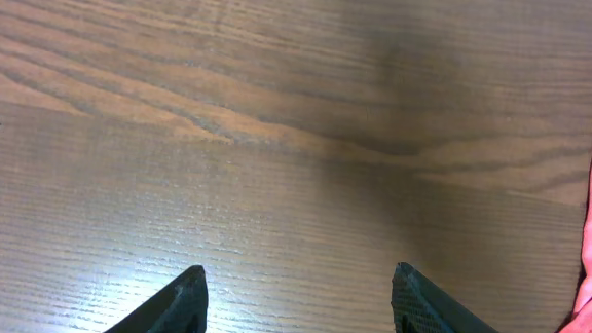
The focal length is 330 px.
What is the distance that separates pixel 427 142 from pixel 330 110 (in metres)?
0.079

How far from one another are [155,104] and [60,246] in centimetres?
11.5

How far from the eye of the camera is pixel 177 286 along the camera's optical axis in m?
0.080

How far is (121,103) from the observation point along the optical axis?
0.788 ft

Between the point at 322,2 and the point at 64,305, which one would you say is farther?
the point at 322,2

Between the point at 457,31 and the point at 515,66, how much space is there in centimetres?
5.7

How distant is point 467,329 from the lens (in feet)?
0.199

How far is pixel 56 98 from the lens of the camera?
0.774 ft

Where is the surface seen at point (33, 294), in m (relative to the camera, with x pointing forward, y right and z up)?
(0.215, -0.171, -0.083)

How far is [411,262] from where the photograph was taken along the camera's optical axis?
24.3cm

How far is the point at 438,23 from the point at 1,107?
33.6 cm

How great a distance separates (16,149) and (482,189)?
34.0 centimetres

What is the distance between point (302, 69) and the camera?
0.845 feet

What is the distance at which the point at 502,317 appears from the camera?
244 mm

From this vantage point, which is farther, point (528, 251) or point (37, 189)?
point (528, 251)

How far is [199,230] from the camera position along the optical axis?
9.14 inches

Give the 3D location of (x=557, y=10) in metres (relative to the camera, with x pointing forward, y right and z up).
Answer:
(0.289, 0.229, 0.136)

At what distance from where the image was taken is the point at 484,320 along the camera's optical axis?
0.242m

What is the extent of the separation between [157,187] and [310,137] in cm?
11.5

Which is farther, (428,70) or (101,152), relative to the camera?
(428,70)

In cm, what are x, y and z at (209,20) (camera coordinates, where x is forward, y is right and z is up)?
(25.6, -6.7, 11.2)
